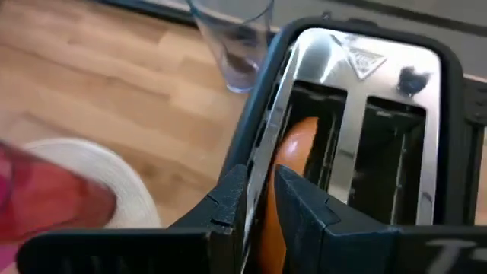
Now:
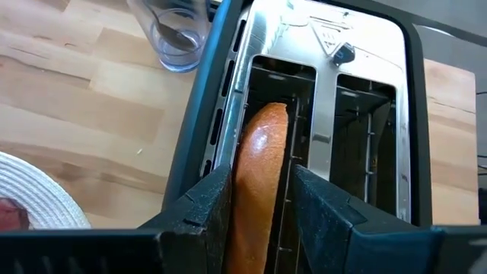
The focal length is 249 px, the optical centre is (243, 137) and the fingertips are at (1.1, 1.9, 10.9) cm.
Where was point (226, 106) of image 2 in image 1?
[268, 120]
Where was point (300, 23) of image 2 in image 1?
[337, 53]
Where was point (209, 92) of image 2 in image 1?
[256, 108]
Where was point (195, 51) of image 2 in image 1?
[255, 75]
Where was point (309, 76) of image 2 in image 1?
[341, 97]
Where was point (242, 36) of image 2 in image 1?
[287, 64]
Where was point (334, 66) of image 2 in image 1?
[366, 89]
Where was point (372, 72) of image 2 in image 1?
[403, 95]
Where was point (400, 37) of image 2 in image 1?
[437, 63]
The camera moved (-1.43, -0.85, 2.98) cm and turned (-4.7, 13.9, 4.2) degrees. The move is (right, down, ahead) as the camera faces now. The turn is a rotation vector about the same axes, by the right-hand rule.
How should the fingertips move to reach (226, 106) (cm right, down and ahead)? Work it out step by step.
In image 1: (268, 120)
Lens distortion: small
Corrected for the turn = (268, 120) rotated by (4.7, -13.9, -4.2) degrees = (205, 99)
Parallax in x = 205 - 226 = -21 px
Pixels from centre = 205 - 243 = -38 px
Depth = (focal length * move right - pixels from centre * move ahead) / parallax = (249 * (-1.43) - (-38) * 2.98) / (-21) = (-356.07 - (-113.24)) / (-21) = -242.83 / (-21) = 11.6 cm
Right of the camera = (x - centre x) * depth / focal length = (226 - 243) * 11.6 / 249 = -0.8 cm
Down from the camera = (y - centre y) * depth / focal length = (106 - 137) * 11.6 / 249 = -1.4 cm
From the fingertips = (right, down, depth) - fingertips = (-0.8, -1.4, 11.6) - (1.1, 1.9, 10.9) = (-1.9, -3.3, 0.7) cm
Between the fingers? no
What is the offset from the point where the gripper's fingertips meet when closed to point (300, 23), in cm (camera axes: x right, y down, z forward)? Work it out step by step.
In image 1: (337, 53)
Lens distortion: small
Corrected for the turn = (337, 53) rotated by (4.7, -13.9, -4.2) degrees = (268, 31)
Parallax in x = 268 - 300 = -32 px
Pixels from centre = 268 - 243 = 25 px
Depth = (focal length * move right - pixels from centre * move ahead) / parallax = (249 * (-1.43) - 25 * 2.98) / (-32) = (-356.07 - 74.5) / (-32) = -430.57 / (-32) = 13.5 cm
Right of the camera = (x - centre x) * depth / focal length = (300 - 243) * 13.5 / 249 = 3.1 cm
Down from the camera = (y - centre y) * depth / focal length = (23 - 137) * 13.5 / 249 = -6.2 cm
From the fingertips = (right, down, depth) - fingertips = (3.1, -6.2, 13.5) - (1.1, 1.9, 10.9) = (2.0, -8.1, 2.6) cm
Between the fingers? no
